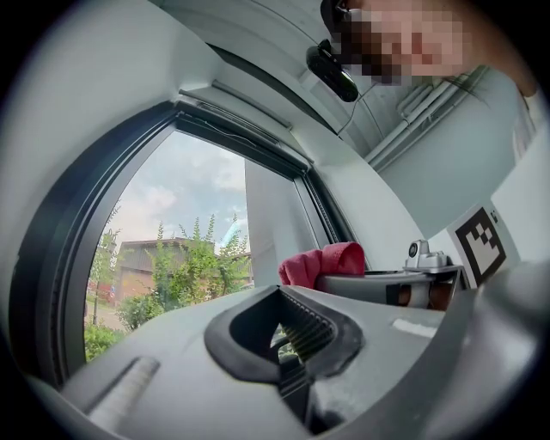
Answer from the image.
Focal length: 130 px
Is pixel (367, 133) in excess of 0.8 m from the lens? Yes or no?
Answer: yes
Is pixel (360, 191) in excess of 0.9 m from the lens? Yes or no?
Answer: no
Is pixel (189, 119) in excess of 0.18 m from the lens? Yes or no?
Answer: yes
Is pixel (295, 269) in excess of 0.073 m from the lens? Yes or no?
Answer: yes
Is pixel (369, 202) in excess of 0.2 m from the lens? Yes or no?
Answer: yes
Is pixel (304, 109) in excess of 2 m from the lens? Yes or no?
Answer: no
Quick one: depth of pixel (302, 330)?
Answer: The distance between the lens and pixel (302, 330) is 0.075 m.
